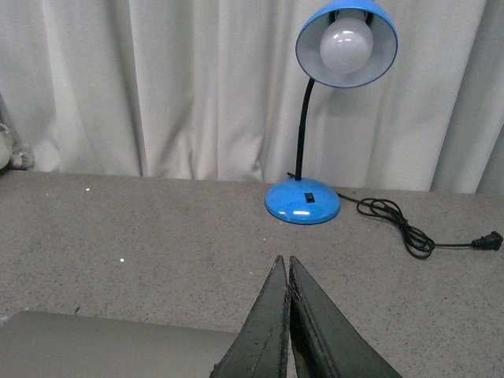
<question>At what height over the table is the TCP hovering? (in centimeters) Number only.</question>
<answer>25.0</answer>
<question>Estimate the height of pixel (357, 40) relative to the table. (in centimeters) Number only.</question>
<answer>29.0</answer>
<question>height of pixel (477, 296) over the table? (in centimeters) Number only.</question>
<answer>0.0</answer>
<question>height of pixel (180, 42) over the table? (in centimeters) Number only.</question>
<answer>27.1</answer>
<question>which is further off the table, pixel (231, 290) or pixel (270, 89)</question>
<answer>pixel (270, 89)</answer>
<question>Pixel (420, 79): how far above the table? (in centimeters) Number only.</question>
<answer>21.4</answer>
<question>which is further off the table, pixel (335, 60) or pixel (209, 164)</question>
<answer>pixel (335, 60)</answer>
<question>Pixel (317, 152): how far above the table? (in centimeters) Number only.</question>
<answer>7.5</answer>
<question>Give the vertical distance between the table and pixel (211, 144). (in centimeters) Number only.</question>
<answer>7.6</answer>
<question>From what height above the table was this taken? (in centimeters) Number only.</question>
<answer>32.0</answer>
